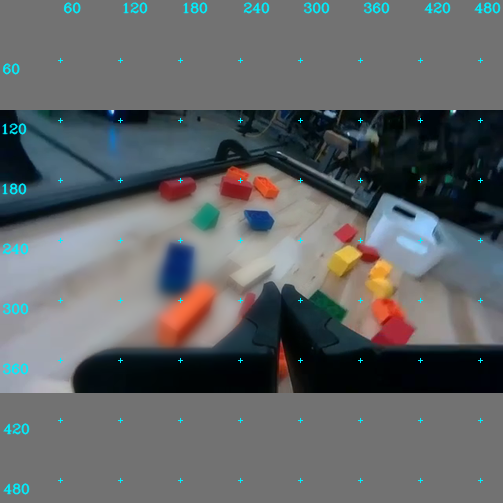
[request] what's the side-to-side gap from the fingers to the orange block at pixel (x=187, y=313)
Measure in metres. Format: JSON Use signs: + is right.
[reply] {"right_m": -0.071}
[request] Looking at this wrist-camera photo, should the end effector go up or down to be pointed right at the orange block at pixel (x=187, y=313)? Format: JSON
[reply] {"estimate": "down"}
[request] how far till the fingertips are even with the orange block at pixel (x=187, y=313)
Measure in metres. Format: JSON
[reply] {"estimate_m": 0.104}
